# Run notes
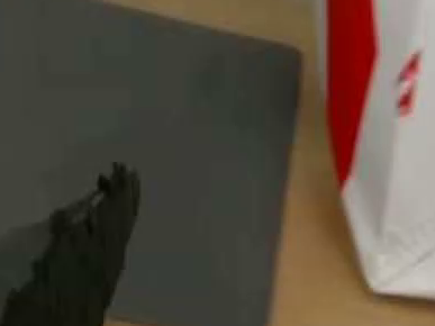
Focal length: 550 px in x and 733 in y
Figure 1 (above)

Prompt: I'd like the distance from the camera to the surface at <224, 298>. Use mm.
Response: 242 mm

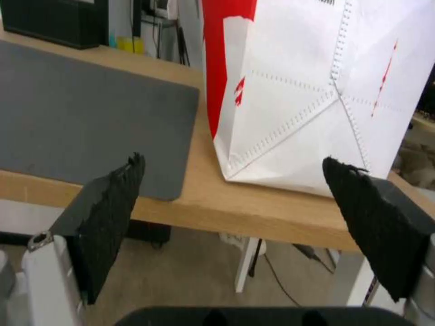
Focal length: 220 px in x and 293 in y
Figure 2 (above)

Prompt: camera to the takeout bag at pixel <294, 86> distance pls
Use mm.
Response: 219 mm

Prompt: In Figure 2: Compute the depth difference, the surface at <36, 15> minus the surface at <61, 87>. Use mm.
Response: 214 mm

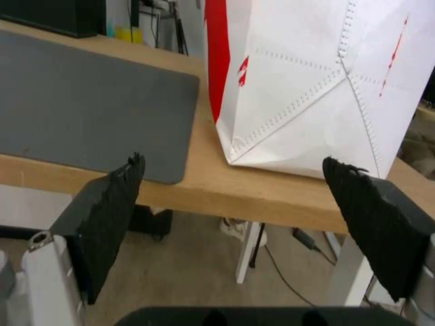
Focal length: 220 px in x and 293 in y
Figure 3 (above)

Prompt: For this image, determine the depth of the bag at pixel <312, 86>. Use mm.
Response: 214 mm

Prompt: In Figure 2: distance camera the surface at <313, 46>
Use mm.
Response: 210 mm

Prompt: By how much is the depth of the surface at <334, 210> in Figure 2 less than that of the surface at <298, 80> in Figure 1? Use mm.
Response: 245 mm

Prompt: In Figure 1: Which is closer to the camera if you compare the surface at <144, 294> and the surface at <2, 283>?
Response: the surface at <2, 283>

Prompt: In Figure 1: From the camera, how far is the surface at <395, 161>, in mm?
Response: 231 mm

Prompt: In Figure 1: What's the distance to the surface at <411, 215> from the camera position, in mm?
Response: 232 mm

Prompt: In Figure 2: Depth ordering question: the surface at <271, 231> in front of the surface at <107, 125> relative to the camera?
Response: yes

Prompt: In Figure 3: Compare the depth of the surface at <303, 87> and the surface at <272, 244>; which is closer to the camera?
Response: the surface at <303, 87>

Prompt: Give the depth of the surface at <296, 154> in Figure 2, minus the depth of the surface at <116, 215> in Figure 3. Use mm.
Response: 137 mm

